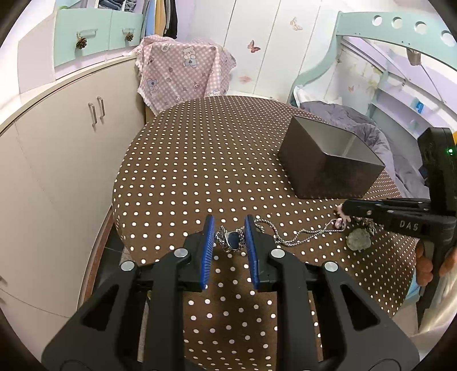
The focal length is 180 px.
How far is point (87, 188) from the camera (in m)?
0.565
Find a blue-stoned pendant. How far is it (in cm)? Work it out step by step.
Location: (232, 238)
Edges: (231, 231), (234, 250)
Apparent size = sqrt((234 - 231)^2 + (250 - 231)^2) = 19 px
Actual size ≈ 1.4 cm
Depth = focal length * actual size / apparent size = 180 * 1.4 / 19 = 13.3 cm
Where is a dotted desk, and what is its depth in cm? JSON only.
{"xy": [199, 159], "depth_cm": 21.8}
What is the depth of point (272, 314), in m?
0.101
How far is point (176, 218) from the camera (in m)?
0.152
